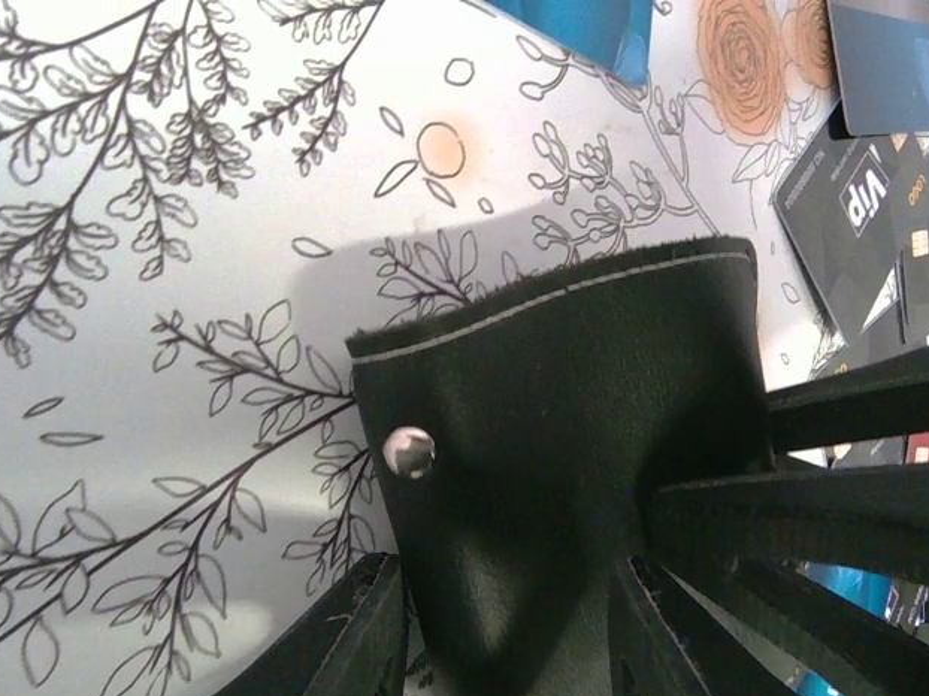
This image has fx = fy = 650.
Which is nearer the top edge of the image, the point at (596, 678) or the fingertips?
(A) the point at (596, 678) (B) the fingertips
B
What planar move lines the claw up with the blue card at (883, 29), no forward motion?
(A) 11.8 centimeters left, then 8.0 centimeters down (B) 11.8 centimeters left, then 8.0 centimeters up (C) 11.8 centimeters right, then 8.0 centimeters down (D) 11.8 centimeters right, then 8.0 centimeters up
D
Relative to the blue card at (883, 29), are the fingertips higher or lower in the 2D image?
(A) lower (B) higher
A
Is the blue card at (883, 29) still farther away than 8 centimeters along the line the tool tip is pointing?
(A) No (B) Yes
B
